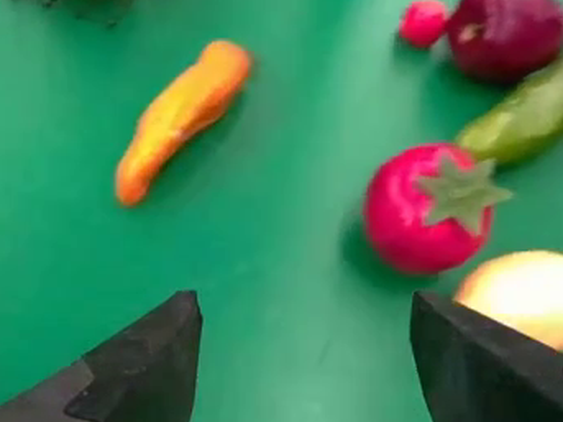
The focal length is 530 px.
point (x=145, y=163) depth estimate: 30.0 cm
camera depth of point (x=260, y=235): 31.4 cm
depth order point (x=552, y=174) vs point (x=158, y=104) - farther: Point (x=552, y=174)
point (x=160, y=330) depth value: 8.4 cm
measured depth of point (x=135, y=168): 29.9 cm
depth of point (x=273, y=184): 33.3 cm
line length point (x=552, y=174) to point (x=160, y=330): 35.2 cm
